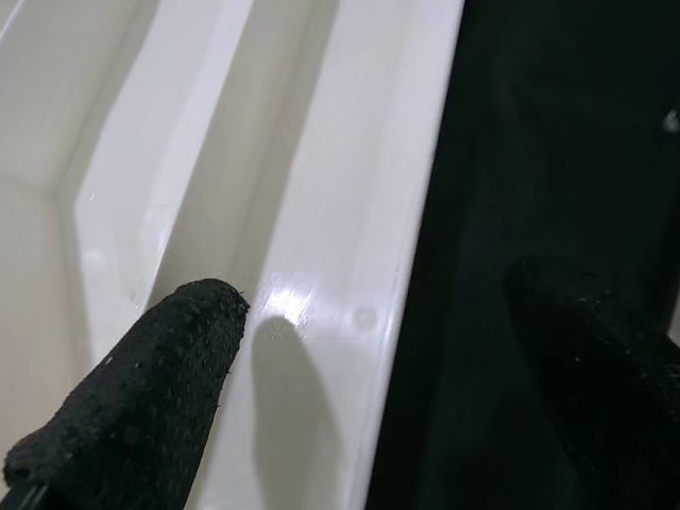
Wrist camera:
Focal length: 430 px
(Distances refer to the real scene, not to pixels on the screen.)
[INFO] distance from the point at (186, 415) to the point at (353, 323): 5.7cm
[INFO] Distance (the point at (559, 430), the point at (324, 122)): 11.4cm
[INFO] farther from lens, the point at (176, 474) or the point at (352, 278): the point at (352, 278)
